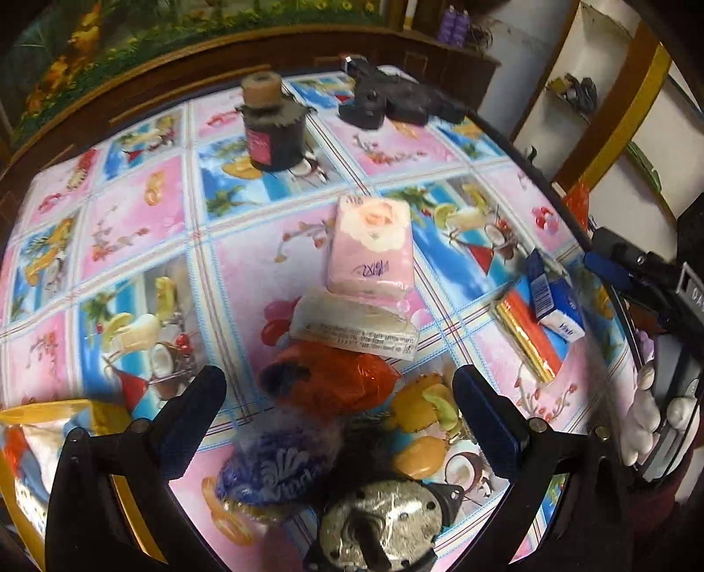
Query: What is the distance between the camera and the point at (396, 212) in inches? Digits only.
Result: 7.5
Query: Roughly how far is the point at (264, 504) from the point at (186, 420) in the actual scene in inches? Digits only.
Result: 3.0
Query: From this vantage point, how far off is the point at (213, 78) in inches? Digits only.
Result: 27.6
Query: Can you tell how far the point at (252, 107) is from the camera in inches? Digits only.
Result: 7.2
